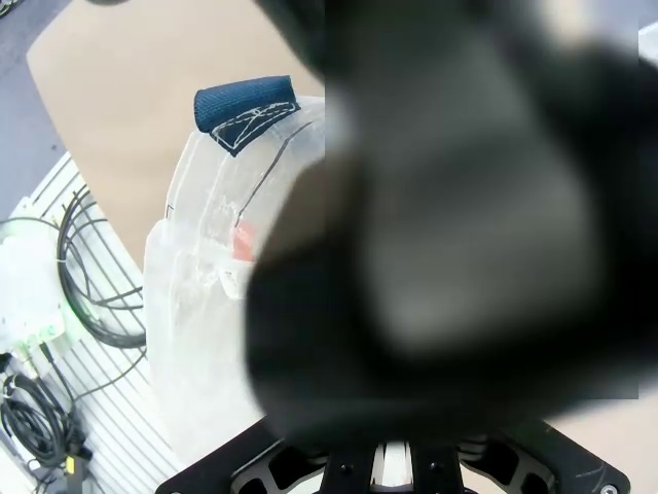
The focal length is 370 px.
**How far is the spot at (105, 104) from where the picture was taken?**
Along the camera's viewing axis, the spot at (105, 104) is 33.1 centimetres out.

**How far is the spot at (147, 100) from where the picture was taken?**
Along the camera's viewing axis, the spot at (147, 100) is 33.0 centimetres out.

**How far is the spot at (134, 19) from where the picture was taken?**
Along the camera's viewing axis, the spot at (134, 19) is 32.0 centimetres out.

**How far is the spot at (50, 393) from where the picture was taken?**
Along the camera's viewing axis, the spot at (50, 393) is 44.5 centimetres out.

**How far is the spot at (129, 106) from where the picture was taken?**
Along the camera's viewing axis, the spot at (129, 106) is 33.1 centimetres out.

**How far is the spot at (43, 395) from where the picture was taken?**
Along the camera's viewing axis, the spot at (43, 395) is 44.0 centimetres out.

